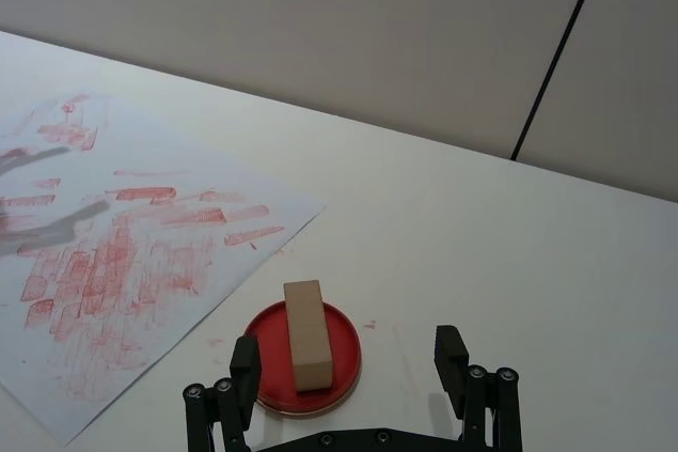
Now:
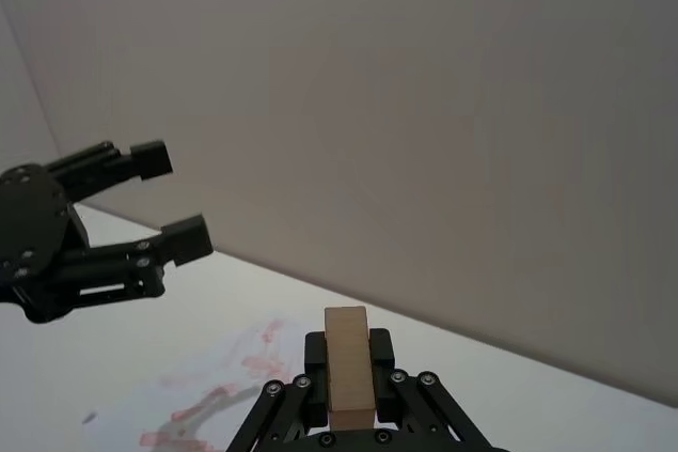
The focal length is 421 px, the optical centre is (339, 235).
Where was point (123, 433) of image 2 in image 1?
out of view
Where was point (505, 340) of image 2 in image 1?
[321, 101]
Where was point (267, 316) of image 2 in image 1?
[69, 91]
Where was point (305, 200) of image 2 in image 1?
out of view
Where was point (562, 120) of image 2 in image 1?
out of view
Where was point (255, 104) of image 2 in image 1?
out of view
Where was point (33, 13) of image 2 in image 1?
out of view
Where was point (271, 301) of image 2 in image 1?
[75, 79]
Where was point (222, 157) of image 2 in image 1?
out of view
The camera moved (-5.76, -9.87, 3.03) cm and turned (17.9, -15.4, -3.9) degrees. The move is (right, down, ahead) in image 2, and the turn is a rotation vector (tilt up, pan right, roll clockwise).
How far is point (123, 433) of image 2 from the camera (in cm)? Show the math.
In image 1: out of view, so can't triangulate
Depth ≈ 32.3 cm
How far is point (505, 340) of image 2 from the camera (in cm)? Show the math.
In image 1: (321, 101)
Lens distortion: small
Corrected for the turn = (321, 101) rotated by (-17.9, 15.4, 3.9) degrees = (439, 239)
Disparity in y = 239 − 340 = -101 px
Pixels from centre = 239 − 235 = 4 px
Depth = (focal length × move down − pixels from centre × move ahead) / disparity = (421 × (-9.87) − 4 × 3.03) / (-101) = (-4155.27 − 12.12) / (-101) = -4167.39 / (-101) = 41.3 cm
